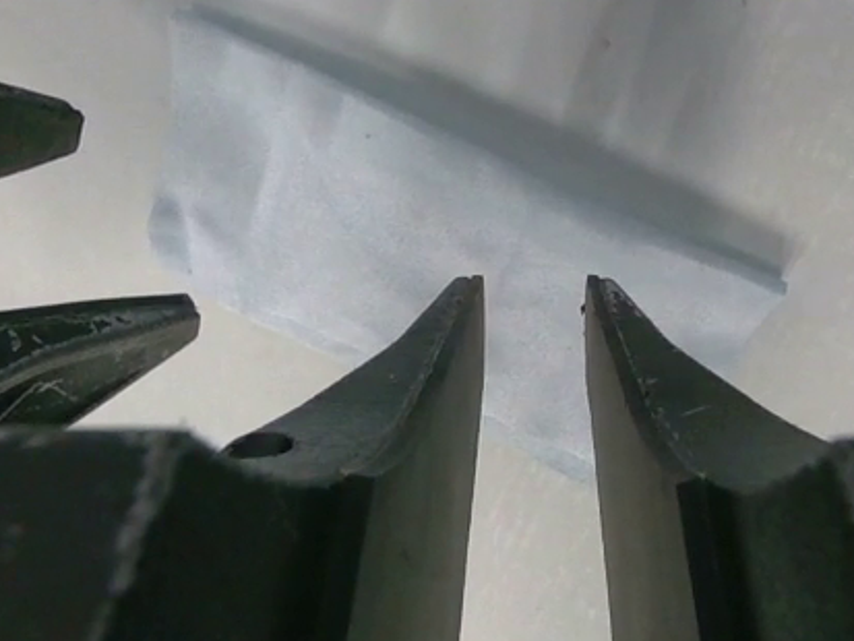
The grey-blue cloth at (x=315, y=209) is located 63 millimeters from the end effector's fingertips.
